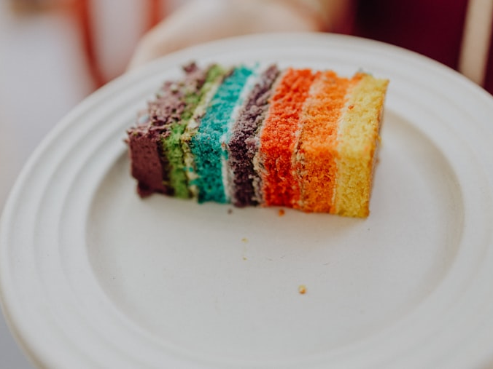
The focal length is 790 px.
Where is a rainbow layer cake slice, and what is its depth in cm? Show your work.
Location: (262, 137)
Opposite edges: (127, 140), (378, 137)
Span in the image = sqrt((378 - 127)^2 + (140 - 137)^2) = 251 px
True span ≈ 10.2 cm
Distance = focal length * true span / span in the image = 790 * 10.2 / 251 = 32.1 cm
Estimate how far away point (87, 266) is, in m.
0.29
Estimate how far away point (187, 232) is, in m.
0.31
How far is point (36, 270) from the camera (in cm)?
28.1
